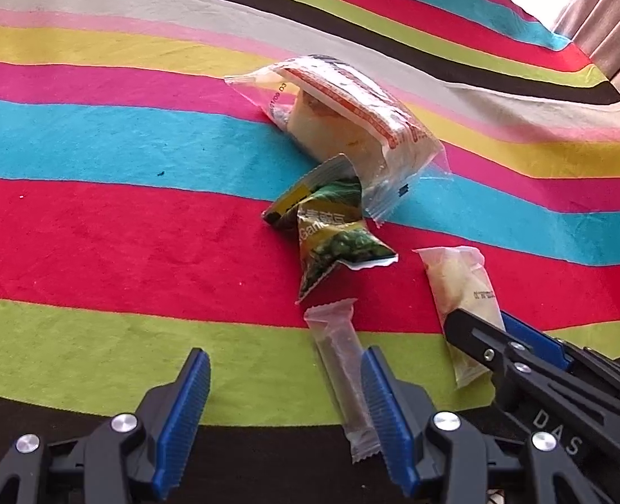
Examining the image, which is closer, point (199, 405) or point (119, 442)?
point (119, 442)

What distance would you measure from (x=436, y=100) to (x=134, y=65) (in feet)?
0.96

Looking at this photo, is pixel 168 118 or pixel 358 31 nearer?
pixel 168 118

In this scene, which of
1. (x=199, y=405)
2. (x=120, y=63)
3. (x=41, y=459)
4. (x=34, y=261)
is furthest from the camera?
(x=120, y=63)

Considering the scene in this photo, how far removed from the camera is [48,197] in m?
0.14

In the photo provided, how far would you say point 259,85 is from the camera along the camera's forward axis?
19.4cm

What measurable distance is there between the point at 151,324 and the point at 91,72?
0.613ft

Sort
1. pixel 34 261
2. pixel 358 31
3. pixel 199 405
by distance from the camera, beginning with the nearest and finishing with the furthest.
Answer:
1. pixel 199 405
2. pixel 34 261
3. pixel 358 31

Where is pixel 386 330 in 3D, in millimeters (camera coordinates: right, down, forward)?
(38, 38, 166)

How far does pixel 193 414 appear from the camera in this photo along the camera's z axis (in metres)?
0.09

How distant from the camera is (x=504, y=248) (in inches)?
9.45

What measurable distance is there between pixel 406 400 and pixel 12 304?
0.16 m

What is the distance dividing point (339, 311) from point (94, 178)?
0.14 meters

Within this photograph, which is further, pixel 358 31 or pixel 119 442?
pixel 358 31

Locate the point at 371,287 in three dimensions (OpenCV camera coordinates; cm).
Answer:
(3.1, 1.8, 17.6)

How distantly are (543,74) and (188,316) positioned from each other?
56.2 centimetres

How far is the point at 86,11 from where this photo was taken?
196 mm

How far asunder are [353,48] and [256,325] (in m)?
0.30

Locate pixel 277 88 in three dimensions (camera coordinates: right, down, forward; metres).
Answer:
(-0.018, -0.097, 0.189)

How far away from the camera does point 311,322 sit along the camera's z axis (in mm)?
146

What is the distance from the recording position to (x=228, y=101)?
0.693 feet

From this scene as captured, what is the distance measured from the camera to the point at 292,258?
0.548ft

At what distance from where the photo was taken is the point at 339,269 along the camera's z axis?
0.17 metres
